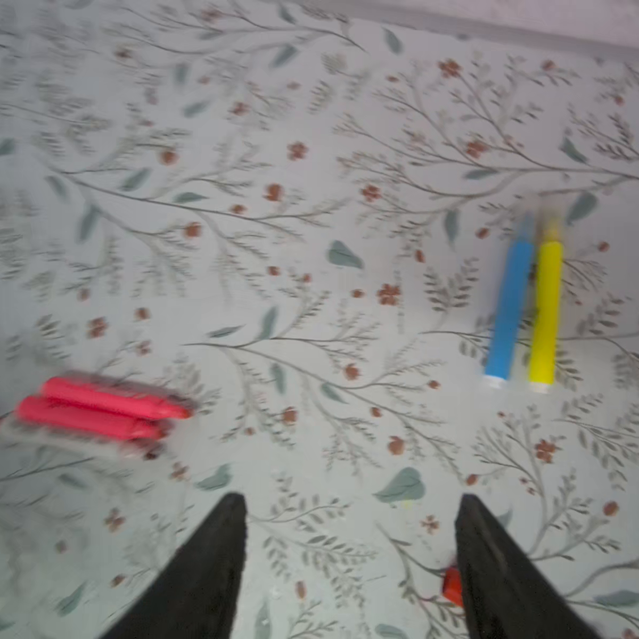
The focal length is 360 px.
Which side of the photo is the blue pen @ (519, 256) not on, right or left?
left

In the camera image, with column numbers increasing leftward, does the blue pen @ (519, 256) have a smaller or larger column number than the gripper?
smaller

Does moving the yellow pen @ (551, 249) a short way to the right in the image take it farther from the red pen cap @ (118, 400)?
yes

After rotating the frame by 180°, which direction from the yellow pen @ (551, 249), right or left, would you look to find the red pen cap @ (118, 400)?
right

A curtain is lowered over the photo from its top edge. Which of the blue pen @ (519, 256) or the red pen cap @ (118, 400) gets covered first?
the blue pen

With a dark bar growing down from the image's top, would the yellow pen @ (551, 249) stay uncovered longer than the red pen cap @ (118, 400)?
no

